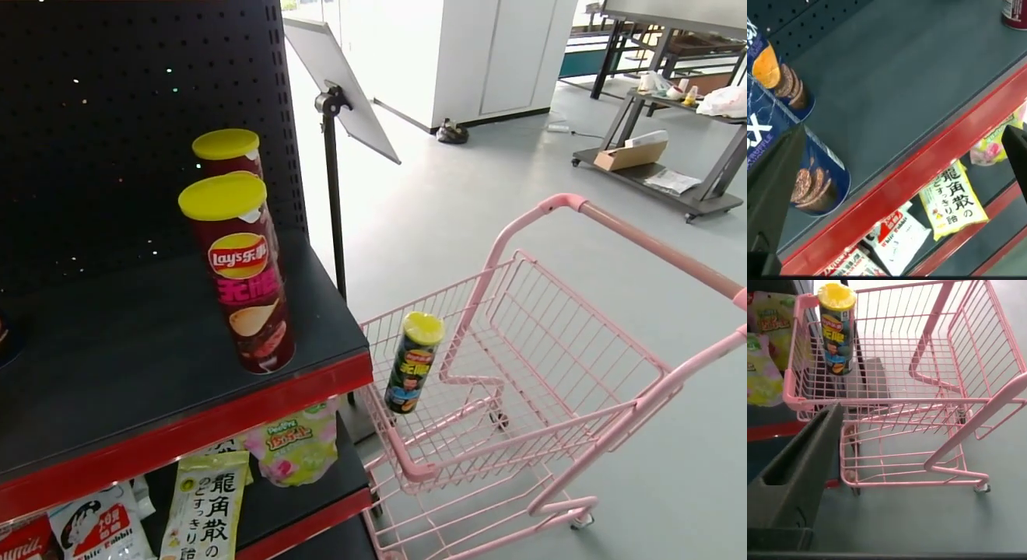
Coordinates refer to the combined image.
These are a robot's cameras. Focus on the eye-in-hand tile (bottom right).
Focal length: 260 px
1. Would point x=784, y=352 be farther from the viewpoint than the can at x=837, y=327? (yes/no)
yes
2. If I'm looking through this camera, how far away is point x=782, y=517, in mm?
72mm
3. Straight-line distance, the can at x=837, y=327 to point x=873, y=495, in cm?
81.0cm
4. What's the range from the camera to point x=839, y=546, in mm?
1058mm
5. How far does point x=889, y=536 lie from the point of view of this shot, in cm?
107.8cm
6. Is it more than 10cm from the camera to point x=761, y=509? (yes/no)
no
